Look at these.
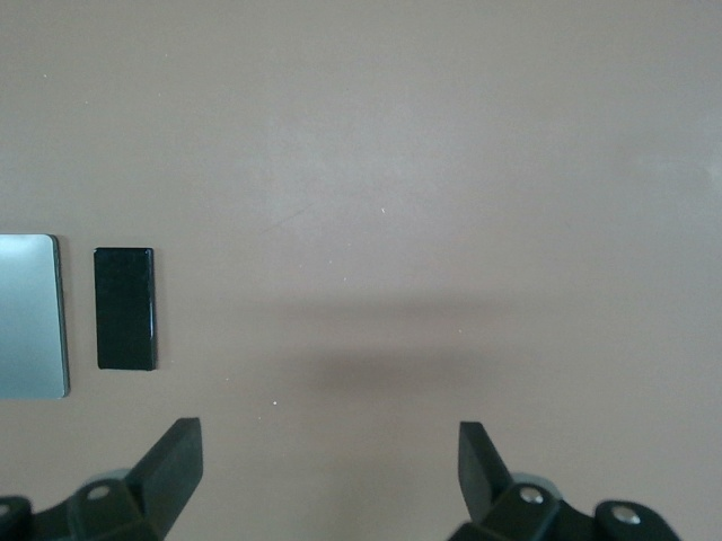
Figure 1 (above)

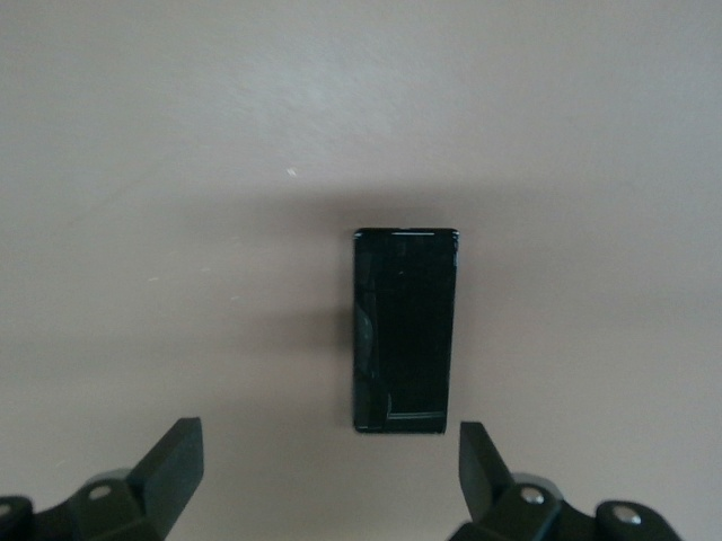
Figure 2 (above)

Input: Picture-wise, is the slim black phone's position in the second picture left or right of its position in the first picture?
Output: Right.
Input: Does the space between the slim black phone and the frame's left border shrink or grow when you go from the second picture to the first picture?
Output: Shrink.
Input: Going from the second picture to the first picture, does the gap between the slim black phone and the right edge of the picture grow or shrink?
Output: Grow.
